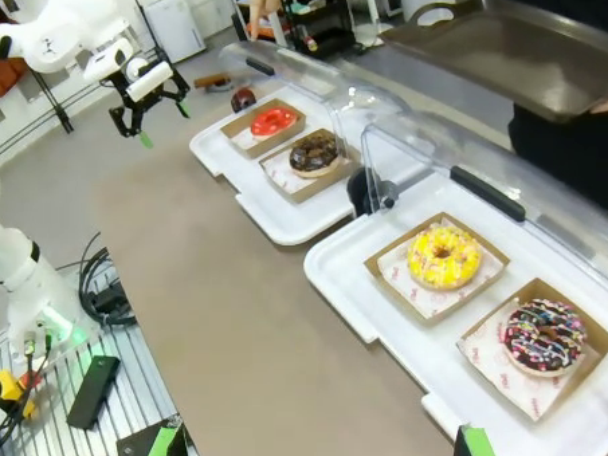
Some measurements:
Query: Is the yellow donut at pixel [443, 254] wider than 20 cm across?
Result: no
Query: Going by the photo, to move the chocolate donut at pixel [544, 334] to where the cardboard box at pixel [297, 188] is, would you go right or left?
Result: left
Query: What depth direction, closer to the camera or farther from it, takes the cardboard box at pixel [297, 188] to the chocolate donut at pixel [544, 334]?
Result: closer
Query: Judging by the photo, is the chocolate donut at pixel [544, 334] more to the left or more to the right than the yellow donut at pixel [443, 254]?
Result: right
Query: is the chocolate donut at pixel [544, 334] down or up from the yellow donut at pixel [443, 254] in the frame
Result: down
